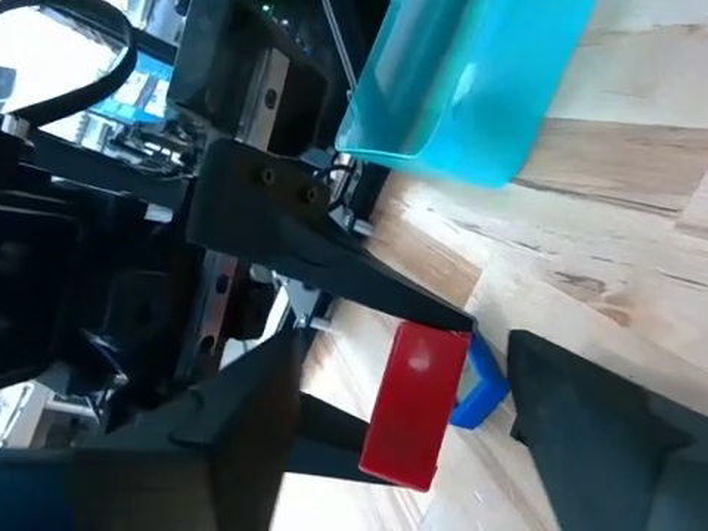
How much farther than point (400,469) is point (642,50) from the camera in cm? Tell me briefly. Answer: Compared with point (400,469), point (642,50) is farther from the lens by 13.2cm.
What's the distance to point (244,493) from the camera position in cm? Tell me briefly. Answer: Point (244,493) is at a depth of 6.3cm.
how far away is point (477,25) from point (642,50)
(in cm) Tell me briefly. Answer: A string stretched from point (642,50) to point (477,25) would measure 20.4cm.
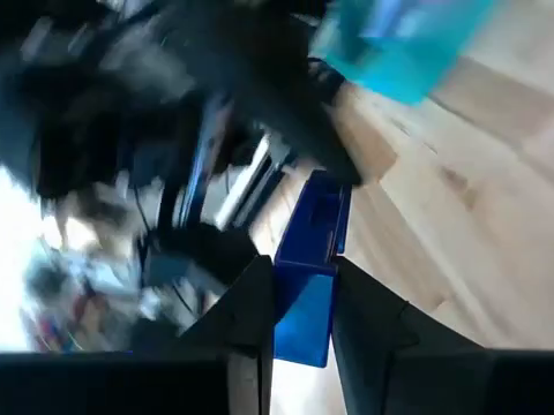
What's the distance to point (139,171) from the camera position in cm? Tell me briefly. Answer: Point (139,171) is at a depth of 18.5cm.
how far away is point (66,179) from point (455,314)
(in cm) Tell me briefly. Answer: A string stretched from point (455,314) to point (66,179) would measure 24.3cm.
